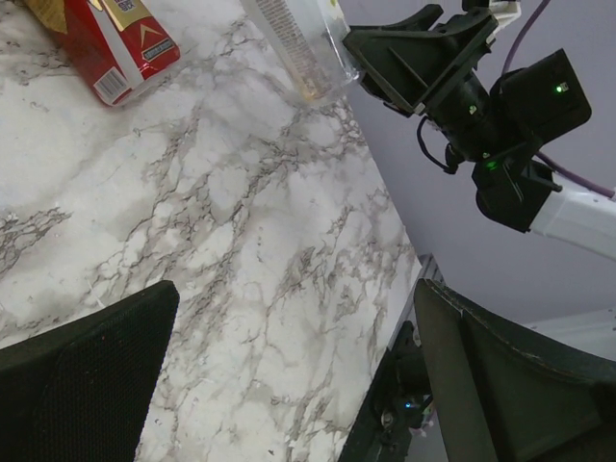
- Is the spot at x=186, y=215 further back in the scene than the spot at x=608, y=312?
= no
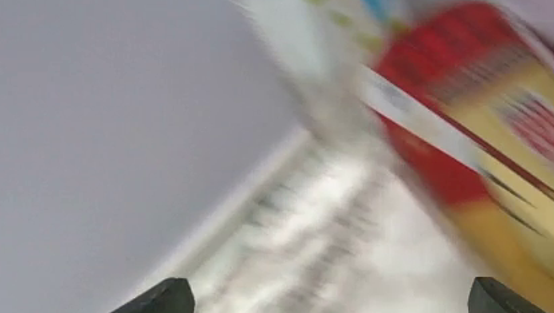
- Is the spot at x=301, y=98 further back in the scene than the spot at x=553, y=114?
= yes
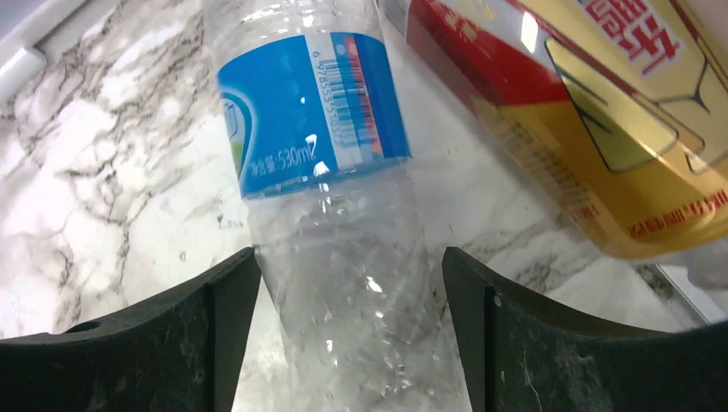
- Is the spot at x=430, y=324 further back in the scene than the spot at x=344, y=158?
= yes
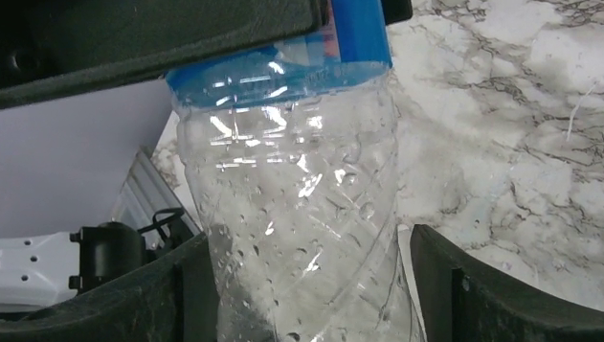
- Is the spot at x=545, y=128 further back in the scene than the spot at x=459, y=28?
= no
